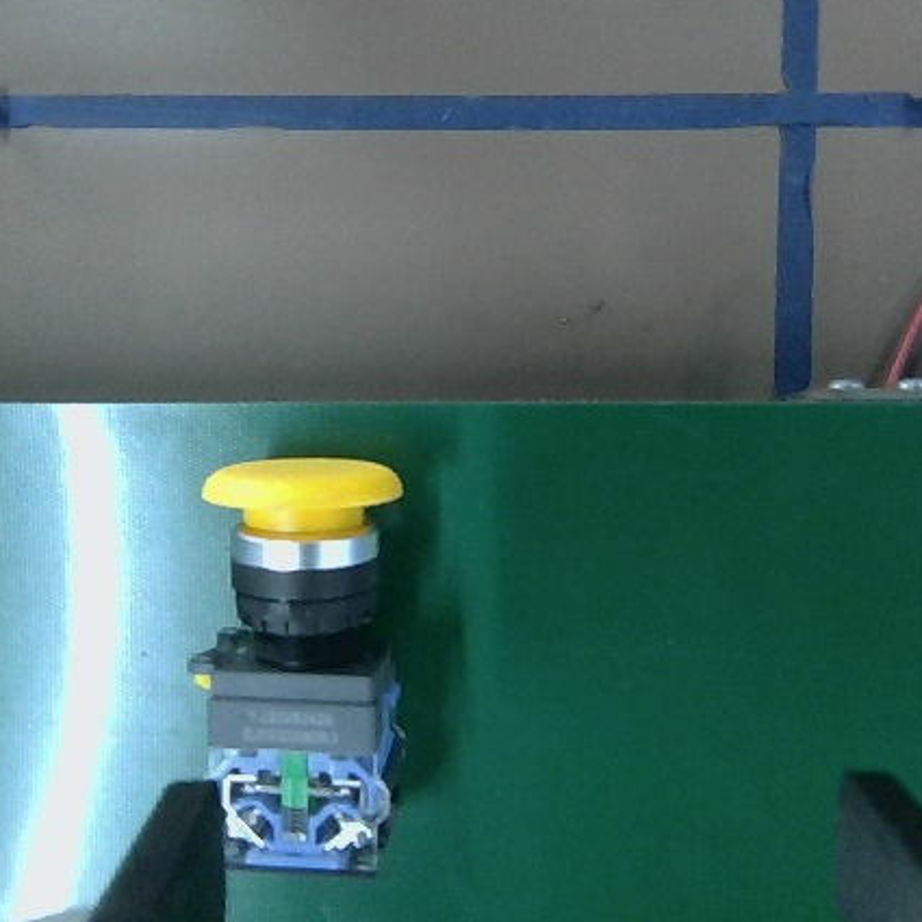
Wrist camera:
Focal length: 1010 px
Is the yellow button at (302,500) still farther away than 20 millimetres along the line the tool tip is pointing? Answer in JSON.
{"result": true}
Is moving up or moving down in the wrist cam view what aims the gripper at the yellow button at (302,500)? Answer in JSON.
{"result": "up"}
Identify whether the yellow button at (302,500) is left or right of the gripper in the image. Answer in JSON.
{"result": "left"}
